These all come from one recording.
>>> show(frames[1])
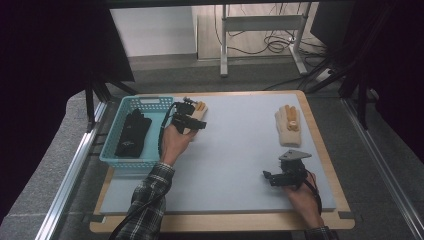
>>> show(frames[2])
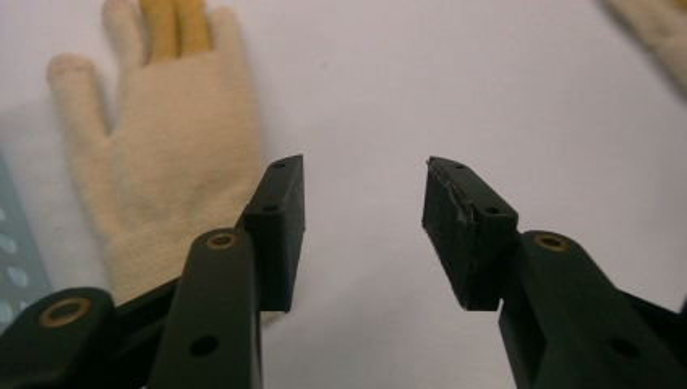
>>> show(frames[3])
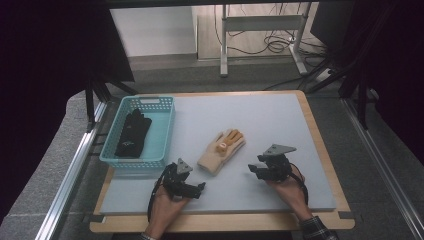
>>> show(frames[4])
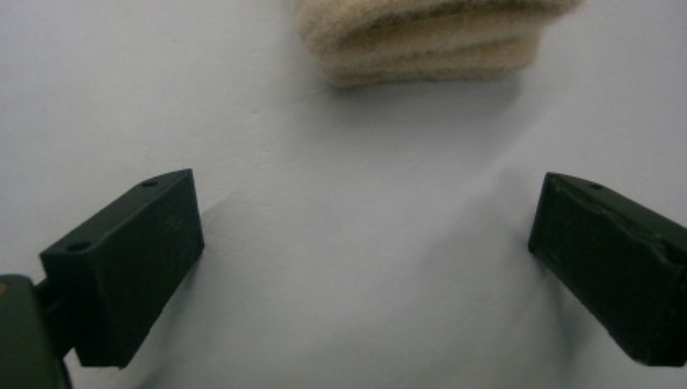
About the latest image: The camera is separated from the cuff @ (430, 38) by 100 mm.
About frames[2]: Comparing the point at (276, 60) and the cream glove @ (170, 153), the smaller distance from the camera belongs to the cream glove @ (170, 153).
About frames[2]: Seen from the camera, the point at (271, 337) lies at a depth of 166 mm.
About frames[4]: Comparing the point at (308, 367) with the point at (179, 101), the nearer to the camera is the point at (308, 367).
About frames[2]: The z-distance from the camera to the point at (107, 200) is 161 mm.
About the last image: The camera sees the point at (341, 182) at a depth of 109 mm.
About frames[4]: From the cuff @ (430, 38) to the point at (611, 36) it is 90 mm.
